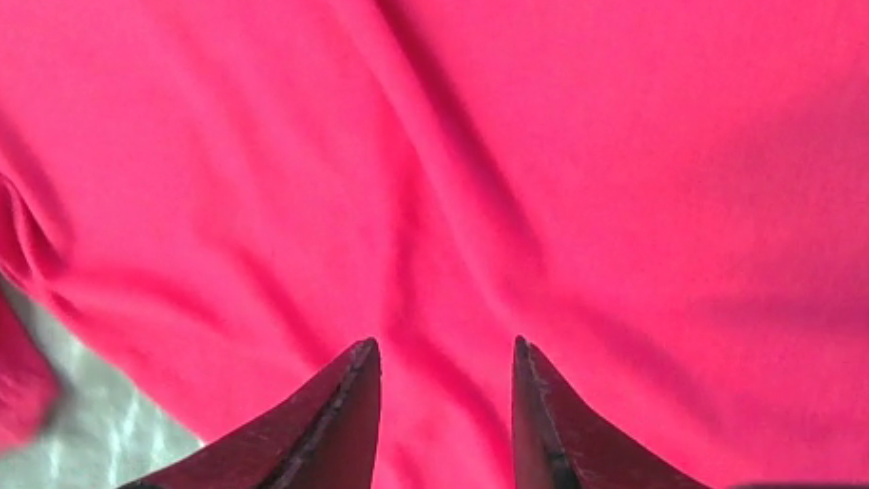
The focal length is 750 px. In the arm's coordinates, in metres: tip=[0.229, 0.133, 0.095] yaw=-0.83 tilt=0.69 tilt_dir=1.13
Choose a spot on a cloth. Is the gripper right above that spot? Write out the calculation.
Cloth: at (685, 101)
Where the gripper would land: (539, 264)
Offset right in the image ≈ 0.040 m
Offset up in the image ≈ 0.049 m
Image right, in the arm's axes = (cos(yaw), sin(yaw)) = (cos(-0.83), sin(-0.83)) = (0.675, -0.738)
Image up, in the arm's axes = (-sin(yaw), cos(yaw)) = (0.738, 0.675)
Move = offset right × image right + offset up × image up = 0.040 × (0.675, -0.738) + 0.049 × (0.738, 0.675) = (0.063, 0.004) m
Target = tip + move = (0.229, 0.133) + (0.063, 0.004) = (0.292, 0.137) m
Length of the move = √(0.063² + 0.004²) = 0.063 m
Lined up (within 0.02 m)? 0.063 ≥ 0.02, so no
